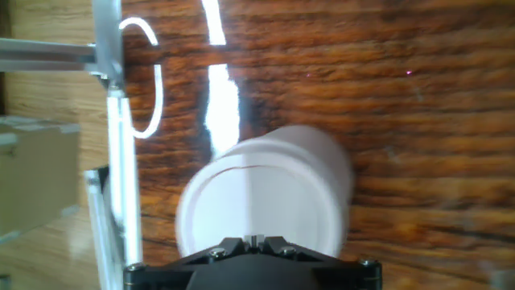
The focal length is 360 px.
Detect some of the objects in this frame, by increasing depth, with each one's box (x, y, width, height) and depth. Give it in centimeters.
- white cylindrical container: [176, 126, 177, 131]; 27.7 cm
- aluminum frame: [0, 0, 142, 290]; 54.5 cm
- cardboard box: [0, 116, 80, 127]; 143.8 cm

